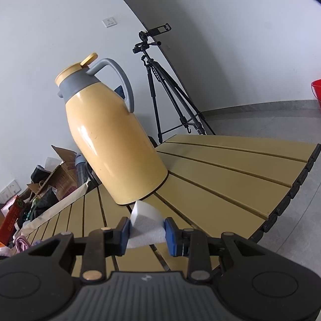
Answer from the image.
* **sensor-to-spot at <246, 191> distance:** 22.9 cm.
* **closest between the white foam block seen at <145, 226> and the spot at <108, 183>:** The white foam block seen at <145, 226>.
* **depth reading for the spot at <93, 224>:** 36.9 cm.
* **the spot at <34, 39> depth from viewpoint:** 88.4 cm.
